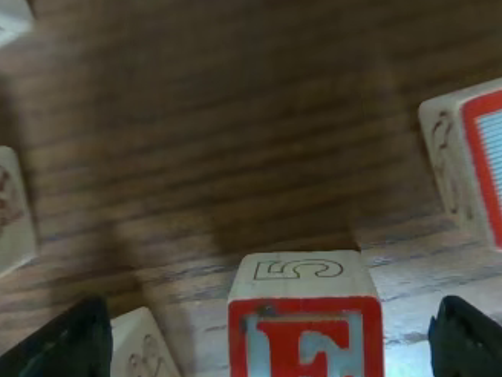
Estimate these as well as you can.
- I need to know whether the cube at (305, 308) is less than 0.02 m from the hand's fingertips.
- Yep
